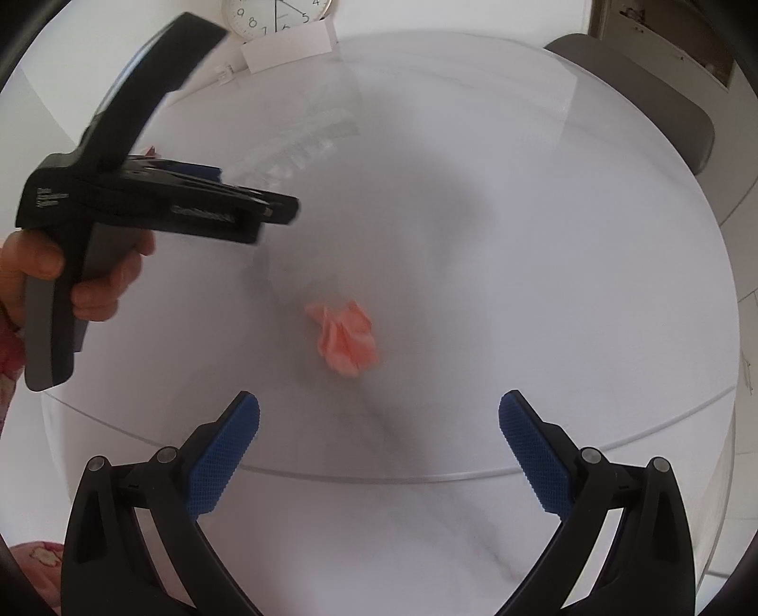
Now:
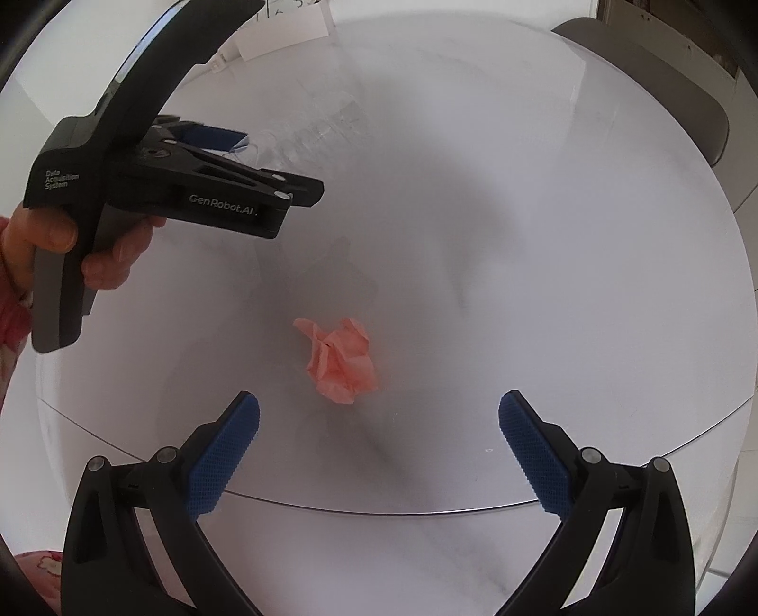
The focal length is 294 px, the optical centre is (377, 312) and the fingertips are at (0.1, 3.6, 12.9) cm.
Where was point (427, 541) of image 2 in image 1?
[424, 507]
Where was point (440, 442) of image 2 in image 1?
[436, 410]
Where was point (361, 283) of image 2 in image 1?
[364, 272]
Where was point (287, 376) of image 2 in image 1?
[297, 357]
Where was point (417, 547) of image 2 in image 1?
[414, 514]
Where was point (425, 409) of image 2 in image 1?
[422, 381]
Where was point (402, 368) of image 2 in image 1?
[401, 345]
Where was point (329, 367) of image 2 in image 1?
[337, 343]
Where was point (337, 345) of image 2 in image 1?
[344, 324]
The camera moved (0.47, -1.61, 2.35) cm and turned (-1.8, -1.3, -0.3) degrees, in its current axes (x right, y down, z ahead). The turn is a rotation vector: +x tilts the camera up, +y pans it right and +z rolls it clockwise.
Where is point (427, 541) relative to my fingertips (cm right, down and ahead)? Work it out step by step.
Match in image 1: (424, 507)
Lens distortion: too large to triangulate
Depth: about 12.7 cm
Right of the camera: about 2.8 cm
Down from the camera: about 13.0 cm
Offset = (right, down, depth) - fingertips = (2.8, 13.0, 12.7) - (0.1, 3.6, 12.9) = (2.7, 9.4, -0.2) cm
Between the fingers? no
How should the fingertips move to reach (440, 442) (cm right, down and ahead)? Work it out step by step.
Match in image 1: (436, 410)
Lens distortion: too large to triangulate
Depth: about 14.6 cm
Right of the camera: about 3.4 cm
Down from the camera: about 7.1 cm
Offset = (right, down, depth) - fingertips = (3.4, 7.1, 14.6) - (0.1, 3.6, 12.9) = (3.3, 3.5, 1.7) cm
Between the fingers? no
